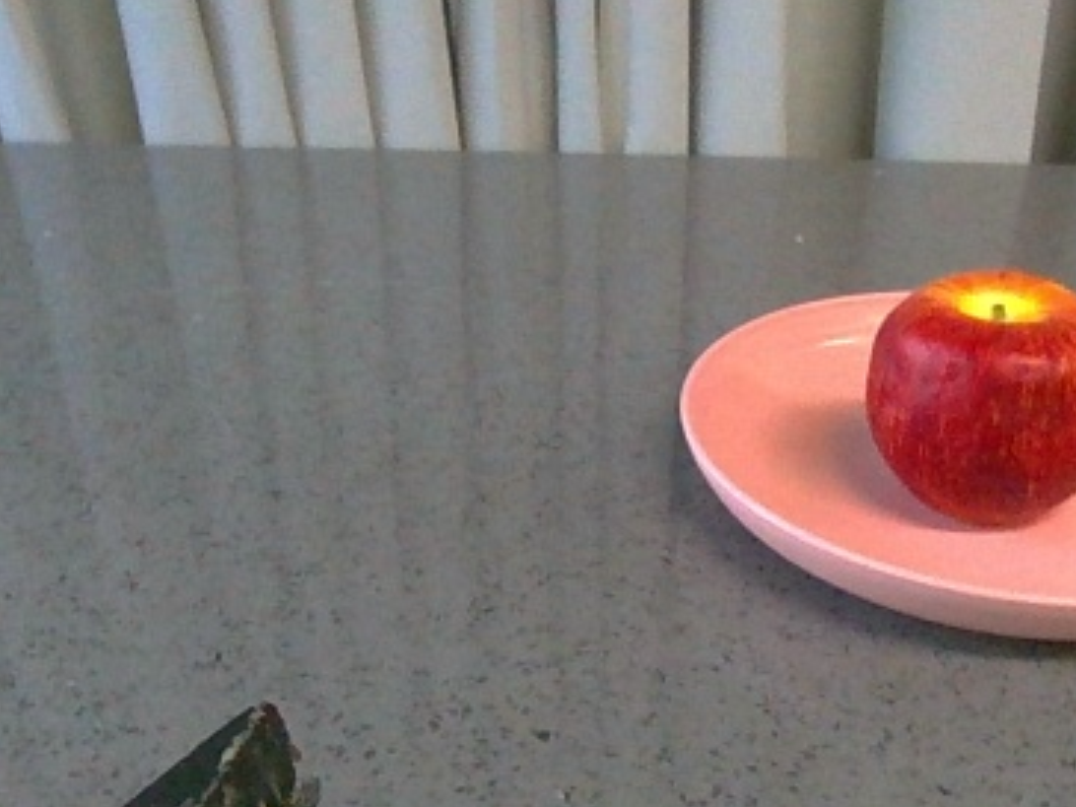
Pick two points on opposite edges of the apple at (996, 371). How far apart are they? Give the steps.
Real size ~ 7.4 cm
Opposite edges: (996, 270), (996, 527)
Size in pixels = 527 - 270 = 257 px
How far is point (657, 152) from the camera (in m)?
0.724
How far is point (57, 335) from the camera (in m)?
0.471
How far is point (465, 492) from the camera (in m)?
0.369
